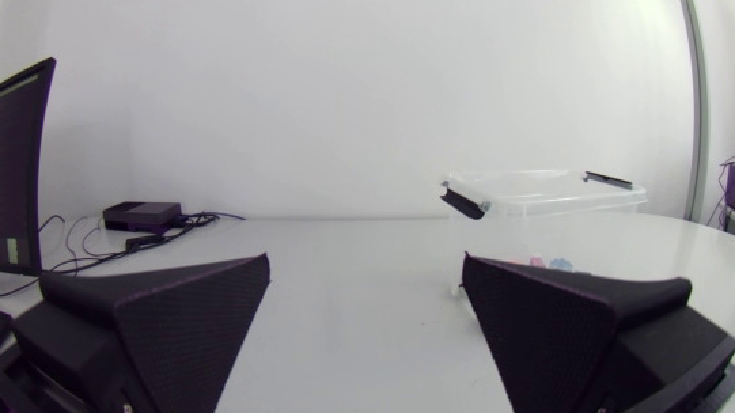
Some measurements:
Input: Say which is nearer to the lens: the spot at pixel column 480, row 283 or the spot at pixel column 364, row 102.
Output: The spot at pixel column 480, row 283.
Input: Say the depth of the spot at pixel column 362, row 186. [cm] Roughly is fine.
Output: About 80 cm.
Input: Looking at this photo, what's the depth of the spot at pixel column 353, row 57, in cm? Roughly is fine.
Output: About 71 cm.
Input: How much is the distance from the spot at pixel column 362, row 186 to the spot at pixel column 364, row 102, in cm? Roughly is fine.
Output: About 22 cm.
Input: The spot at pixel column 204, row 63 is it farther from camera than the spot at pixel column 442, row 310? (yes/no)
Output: Yes.
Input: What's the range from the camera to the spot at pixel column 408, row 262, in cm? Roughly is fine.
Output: About 56 cm.
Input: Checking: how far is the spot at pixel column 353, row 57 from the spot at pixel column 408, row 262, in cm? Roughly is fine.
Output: About 51 cm.
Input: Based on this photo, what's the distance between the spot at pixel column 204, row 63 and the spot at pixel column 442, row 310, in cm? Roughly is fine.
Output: About 83 cm.
